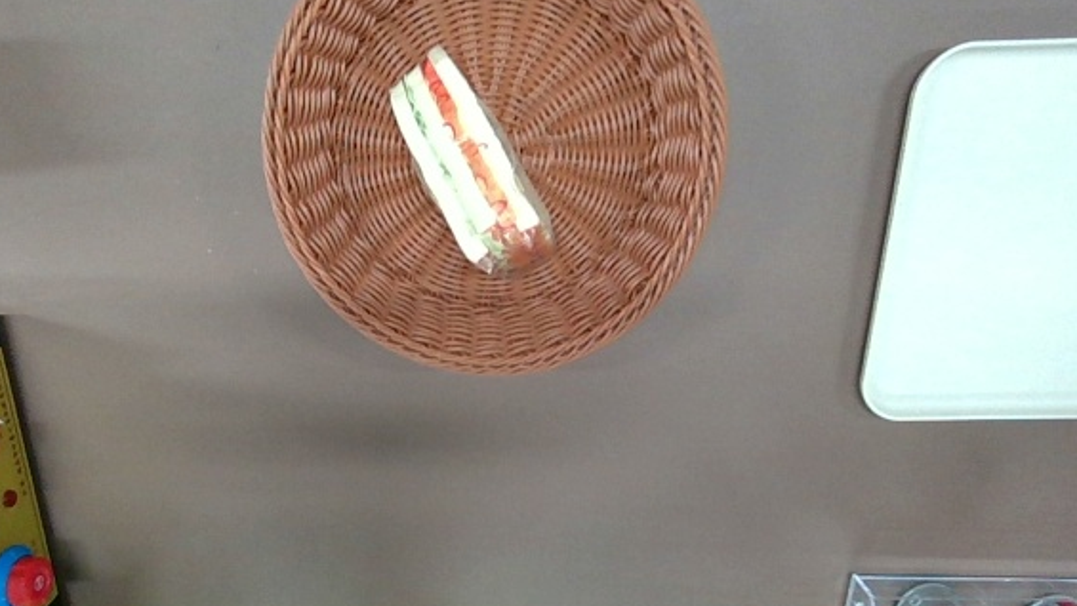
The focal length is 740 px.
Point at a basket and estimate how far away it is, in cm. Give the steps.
Pixel: (574, 33)
Edge pixels: (264, 153), (723, 153)
Size in pixels = 723 - 264 = 459 px
Physical size ≈ 29.1 cm
Depth = focal length · physical size / size in pixels = 740 · 29.1 / 459 = 46.9 cm
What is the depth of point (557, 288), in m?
0.54
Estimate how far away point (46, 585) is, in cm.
61.0
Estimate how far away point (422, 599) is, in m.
0.66
